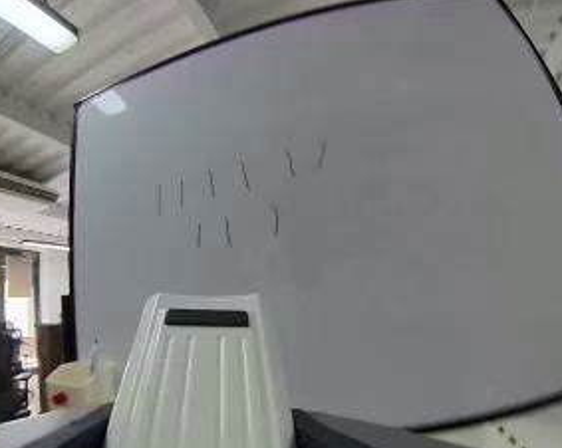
Locate the pale ribbed plastic eraser with one point. If it isn't there, say "not visible".
(197, 435)

Tell me: the point at (406, 86) or the point at (342, 405), which is nearer the camera?
point at (342, 405)

please estimate depth for the point at (378, 165)
I need it in cm.
56.3

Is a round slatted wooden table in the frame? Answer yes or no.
No

